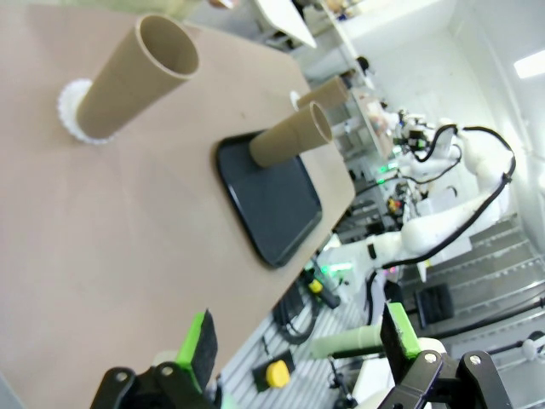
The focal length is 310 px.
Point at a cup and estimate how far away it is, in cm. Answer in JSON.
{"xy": [305, 131], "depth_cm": 55.3}
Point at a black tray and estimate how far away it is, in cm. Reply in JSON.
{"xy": [275, 200], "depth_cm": 65.8}
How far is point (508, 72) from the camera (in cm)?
301.8
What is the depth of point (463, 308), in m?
3.761
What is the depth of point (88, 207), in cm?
31.3
